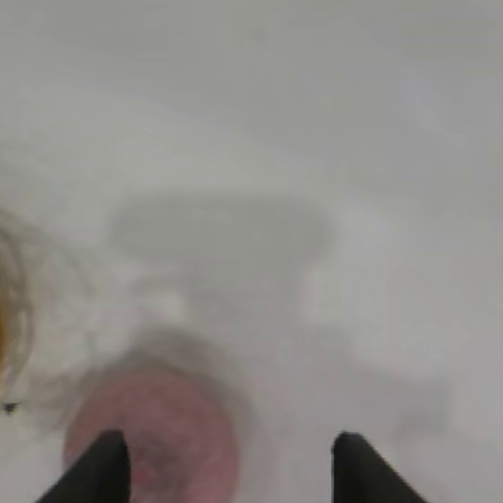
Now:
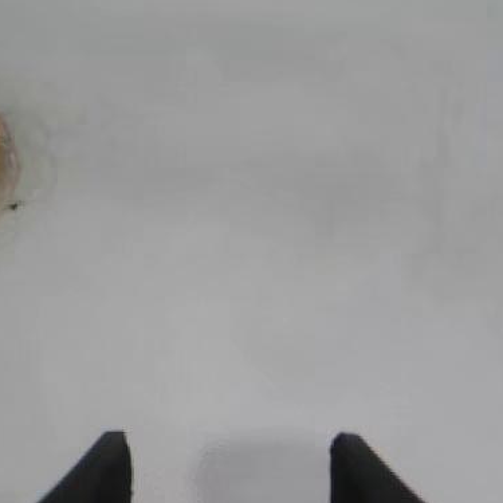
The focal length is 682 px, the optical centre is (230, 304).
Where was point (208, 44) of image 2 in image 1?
[384, 202]
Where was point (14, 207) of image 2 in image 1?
[11, 409]
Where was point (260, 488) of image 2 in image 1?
out of view
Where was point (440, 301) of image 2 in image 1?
out of view
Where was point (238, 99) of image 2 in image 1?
[408, 315]
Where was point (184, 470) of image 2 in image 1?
out of view
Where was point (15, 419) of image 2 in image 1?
out of view
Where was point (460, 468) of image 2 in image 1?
out of view
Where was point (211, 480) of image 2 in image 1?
out of view
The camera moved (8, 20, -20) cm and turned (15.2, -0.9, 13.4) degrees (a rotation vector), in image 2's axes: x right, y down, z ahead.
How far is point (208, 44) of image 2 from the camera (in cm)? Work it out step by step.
In image 1: (384, 202)
Lens distortion: small
With the camera's turn undone = (384, 202) rotated by (-15.2, 0.9, -13.4) degrees = (387, 348)
Parallax in y = 348 - 44 = 304 px
Pixels from centre = 348 - 304 = 44 px
Depth = (focal length · move down - pixels from centre · move ahead) / parallax = (682 · 20 - 44 · (-20)) / 304 = (13640 - (-880)) / 304 = 14520 / 304 = 47.8 cm
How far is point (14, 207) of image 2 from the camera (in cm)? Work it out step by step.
In image 1: (11, 409)
Lens distortion: small
With the camera's turn undone = (11, 409) rotated by (-15.2, 0.9, -13.4) degrees = (58, 657)
Parallax in y = 657 - 207 = 450 px
Pixels from centre = 657 - 304 = 353 px
Depth = (focal length · move down - pixels from centre · move ahead) / parallax = (682 · 20 - 353 · (-20)) / 450 = (13640 - (-7060)) / 450 = 20700 / 450 = 46.0 cm
